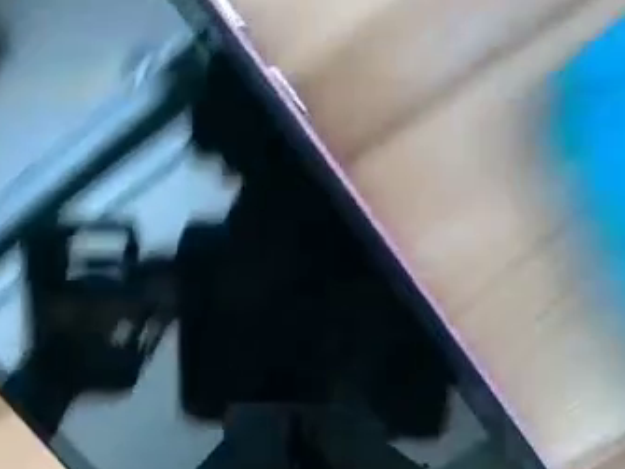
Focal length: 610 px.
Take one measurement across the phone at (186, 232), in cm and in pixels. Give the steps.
Real size ≈ 8.2 cm
Opposite edges: (6, 398), (307, 122)
Apparent size = √((307 - 6)² + (398 - 122)²) = 408 px
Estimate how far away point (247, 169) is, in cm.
11.0
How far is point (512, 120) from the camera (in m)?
0.11
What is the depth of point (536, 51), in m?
0.10
